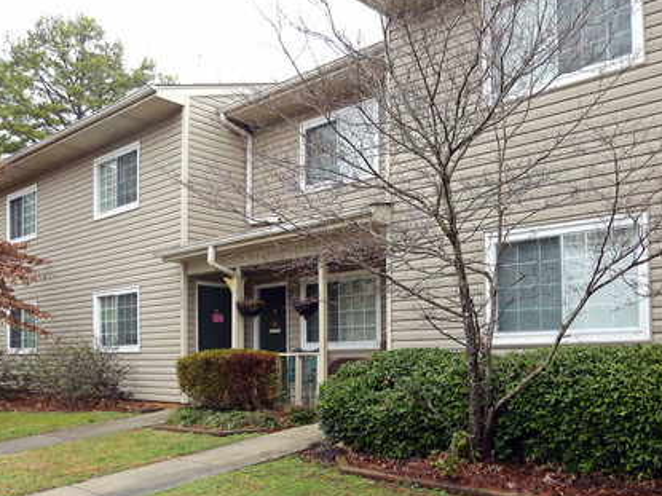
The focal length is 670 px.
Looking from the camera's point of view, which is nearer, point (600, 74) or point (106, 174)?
point (600, 74)

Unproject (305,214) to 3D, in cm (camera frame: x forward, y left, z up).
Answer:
(746, 27, 37)

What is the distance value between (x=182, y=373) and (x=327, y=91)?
5685 mm

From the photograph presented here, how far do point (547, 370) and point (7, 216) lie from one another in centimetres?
1699

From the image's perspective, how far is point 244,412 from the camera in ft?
31.6

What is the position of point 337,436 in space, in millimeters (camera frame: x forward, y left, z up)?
(6995, -72, -1975)

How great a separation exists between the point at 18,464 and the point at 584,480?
20.5ft

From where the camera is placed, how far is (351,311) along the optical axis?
1161cm

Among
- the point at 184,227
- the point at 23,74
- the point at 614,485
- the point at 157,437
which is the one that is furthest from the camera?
the point at 23,74

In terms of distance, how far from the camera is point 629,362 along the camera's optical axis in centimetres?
529

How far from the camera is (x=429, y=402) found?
20.1 ft

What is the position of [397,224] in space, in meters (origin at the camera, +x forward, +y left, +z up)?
(8.07, -0.82, 0.29)

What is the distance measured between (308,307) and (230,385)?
2236mm

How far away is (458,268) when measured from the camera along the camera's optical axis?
18.6 feet

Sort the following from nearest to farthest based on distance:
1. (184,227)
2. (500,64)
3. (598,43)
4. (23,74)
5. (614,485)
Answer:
(614,485) < (500,64) < (598,43) < (184,227) < (23,74)

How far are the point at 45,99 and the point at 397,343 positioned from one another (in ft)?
90.6

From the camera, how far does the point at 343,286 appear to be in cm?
1180

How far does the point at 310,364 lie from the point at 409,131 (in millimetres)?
6111

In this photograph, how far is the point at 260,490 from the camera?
595cm

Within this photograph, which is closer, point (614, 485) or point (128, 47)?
point (614, 485)

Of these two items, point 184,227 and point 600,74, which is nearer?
point 600,74

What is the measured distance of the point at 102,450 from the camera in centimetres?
853

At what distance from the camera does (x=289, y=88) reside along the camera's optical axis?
6.50m
